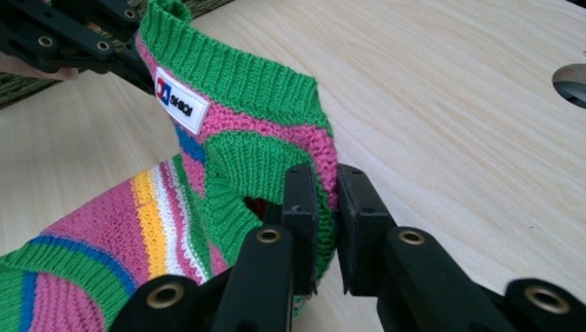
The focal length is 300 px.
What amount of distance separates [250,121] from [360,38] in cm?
19.4

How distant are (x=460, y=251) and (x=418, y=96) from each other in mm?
120

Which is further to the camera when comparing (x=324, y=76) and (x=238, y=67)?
(x=324, y=76)

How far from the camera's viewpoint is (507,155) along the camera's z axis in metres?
0.197

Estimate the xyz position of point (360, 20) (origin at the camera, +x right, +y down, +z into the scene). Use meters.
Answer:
(0.066, -0.141, 0.291)

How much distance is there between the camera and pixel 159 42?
127 millimetres

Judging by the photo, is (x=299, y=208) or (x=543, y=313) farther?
(x=299, y=208)

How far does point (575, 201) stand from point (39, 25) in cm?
30.0

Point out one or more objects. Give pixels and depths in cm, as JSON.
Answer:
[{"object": "white label", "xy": [181, 100], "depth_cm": 13.7}]

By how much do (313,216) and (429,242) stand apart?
0.087ft

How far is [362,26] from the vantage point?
0.284 meters

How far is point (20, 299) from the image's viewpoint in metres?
0.180

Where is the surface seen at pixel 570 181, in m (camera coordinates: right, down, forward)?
(0.170, 0.010, 0.183)

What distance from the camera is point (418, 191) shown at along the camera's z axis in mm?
193

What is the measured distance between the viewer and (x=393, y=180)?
0.199m

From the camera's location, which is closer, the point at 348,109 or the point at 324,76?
the point at 348,109

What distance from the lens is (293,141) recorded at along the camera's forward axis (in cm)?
12.7

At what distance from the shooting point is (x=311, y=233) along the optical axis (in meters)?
0.074
